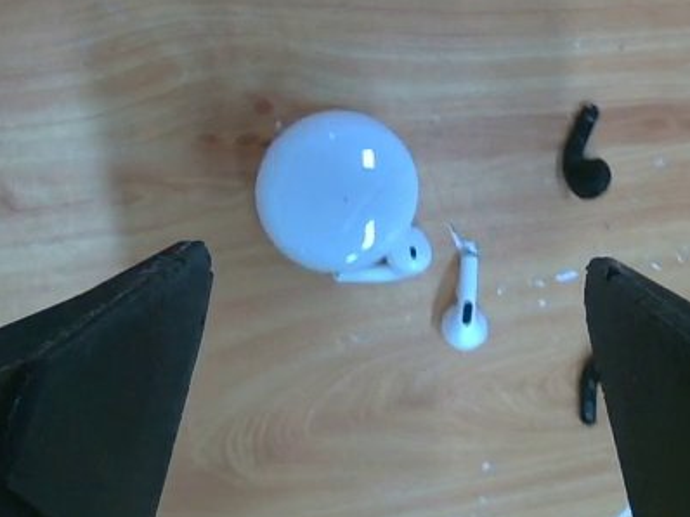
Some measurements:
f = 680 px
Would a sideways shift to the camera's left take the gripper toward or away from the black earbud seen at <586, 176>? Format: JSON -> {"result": "away from"}
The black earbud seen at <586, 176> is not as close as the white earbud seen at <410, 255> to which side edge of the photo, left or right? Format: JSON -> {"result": "left"}
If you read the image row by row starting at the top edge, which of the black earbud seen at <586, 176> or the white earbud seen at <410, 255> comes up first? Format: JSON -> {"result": "the black earbud"}
